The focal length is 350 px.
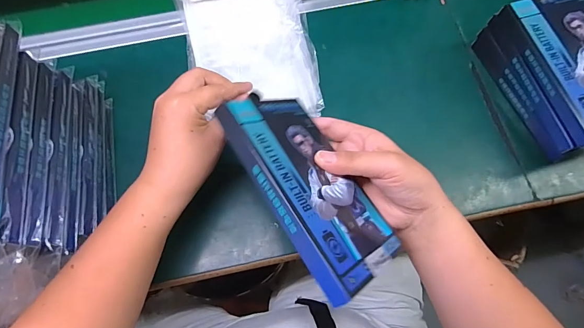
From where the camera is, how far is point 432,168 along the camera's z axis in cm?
38.6

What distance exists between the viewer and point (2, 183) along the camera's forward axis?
0.809 feet

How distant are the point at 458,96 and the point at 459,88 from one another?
0.012 metres

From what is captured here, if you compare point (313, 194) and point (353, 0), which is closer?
point (313, 194)

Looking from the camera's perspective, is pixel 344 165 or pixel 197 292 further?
pixel 197 292

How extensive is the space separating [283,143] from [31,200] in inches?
7.99

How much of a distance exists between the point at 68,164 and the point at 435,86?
0.403m

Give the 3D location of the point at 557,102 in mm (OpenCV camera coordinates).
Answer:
(260, -60, 348)

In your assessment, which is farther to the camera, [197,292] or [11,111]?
[197,292]

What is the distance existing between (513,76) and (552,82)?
0.155 ft

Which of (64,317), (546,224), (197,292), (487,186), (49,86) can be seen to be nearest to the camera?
(64,317)

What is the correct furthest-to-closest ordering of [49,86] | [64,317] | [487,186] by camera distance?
[487,186]
[49,86]
[64,317]

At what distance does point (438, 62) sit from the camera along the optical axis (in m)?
0.431

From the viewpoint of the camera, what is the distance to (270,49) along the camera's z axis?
1.387 feet

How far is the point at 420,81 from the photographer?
42.1 centimetres

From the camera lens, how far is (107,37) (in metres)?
0.436

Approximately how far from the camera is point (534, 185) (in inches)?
14.95

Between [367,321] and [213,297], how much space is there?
391mm

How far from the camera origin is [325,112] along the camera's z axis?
1.326 feet

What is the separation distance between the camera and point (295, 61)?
1.363 feet

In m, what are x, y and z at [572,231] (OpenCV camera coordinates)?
(0.911, 0.218, 1.151)

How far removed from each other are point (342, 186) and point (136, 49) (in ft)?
1.066

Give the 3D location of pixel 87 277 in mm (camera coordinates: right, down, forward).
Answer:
(-154, 86, 257)
